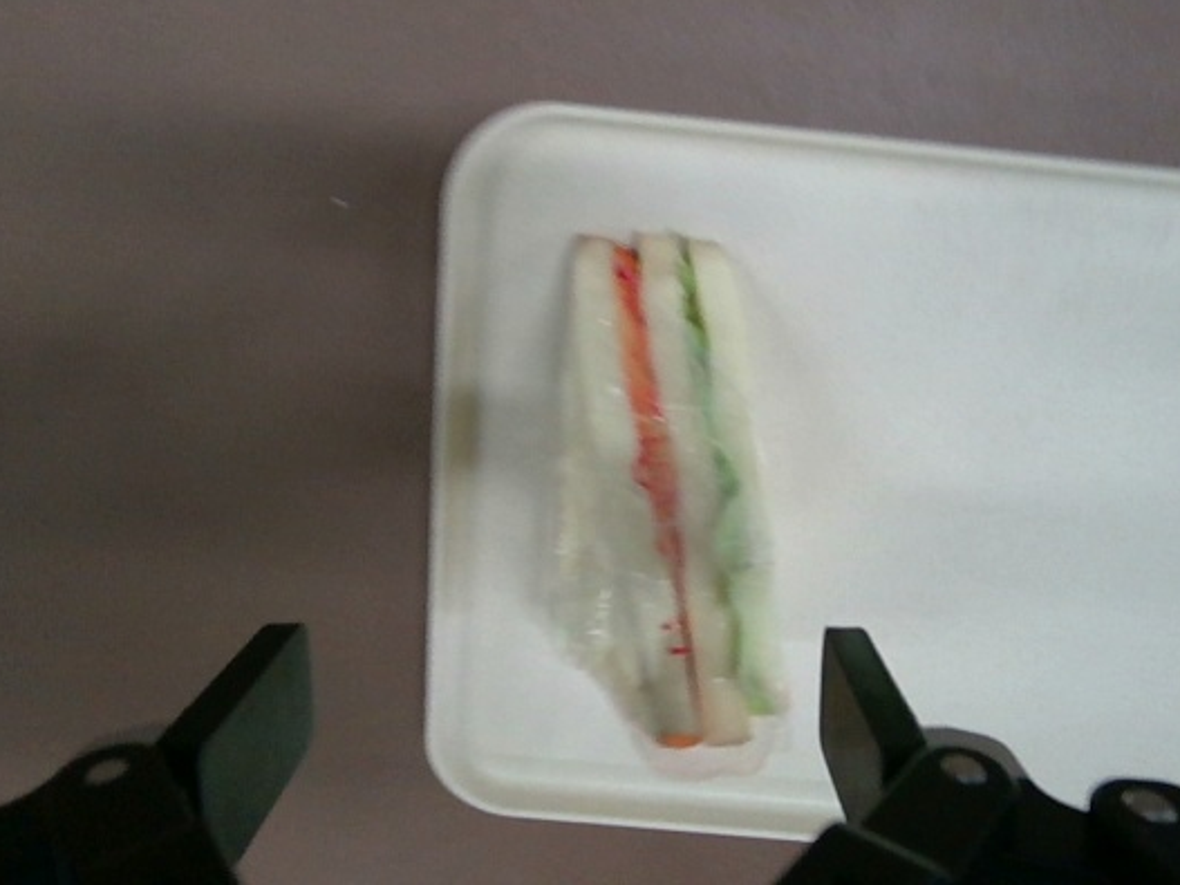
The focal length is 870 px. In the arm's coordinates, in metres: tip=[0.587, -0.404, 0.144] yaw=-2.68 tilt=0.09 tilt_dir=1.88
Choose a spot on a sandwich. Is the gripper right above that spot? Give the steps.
Sandwich: at (666, 482)
Where the gripper would land: (595, 474)
Error right in the image ≈ 0.019 m
Error up in the image ≈ 0.000 m
Image right, in the arm's axes = (cos(yaw), sin(yaw)) = (cos(-2.68), sin(-2.68)) = (-0.895, -0.445)
Image up, in the arm's axes = (-sin(yaw), cos(yaw)) = (0.445, -0.895)
Move = error right · image right + error up · image up = 0.019 · (-0.895, -0.445) + 0.000 · (0.445, -0.895) = (-0.017, -0.008) m
New position = tip + move = (0.587, -0.404) + (-0.017, -0.008) = (0.570, -0.412) m
Distance to move = √((-0.017)² + (-0.008)²) = 0.019 m
Lined up (within 0.02 m)? 0.019 < 0.02, so yes
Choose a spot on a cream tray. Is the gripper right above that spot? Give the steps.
Cream tray: at (1035, 460)
Where the gripper would land: (595, 474)
Error right in the image ≈ 0.149 m
Error up in the image ≈ -0.021 m
Image right, in the arm's axes = (cos(yaw), sin(yaw)) = (cos(-2.68), sin(-2.68)) = (-0.895, -0.445)
Image up, in the arm's axes = (-sin(yaw), cos(yaw)) = (0.445, -0.895)
Move = error right · image right + error up · image up = 0.149 · (-0.895, -0.445) + (-0.021) · (0.445, -0.895) = (-0.143, -0.048) m
New position = tip + move = (0.587, -0.404) + (-0.143, -0.048) = (0.444, -0.452) m
Distance to move = √((-0.143)² + (-0.048)²) = 0.151 m
Lined up (within 0.02 m)? 0.151 ≥ 0.02, so no
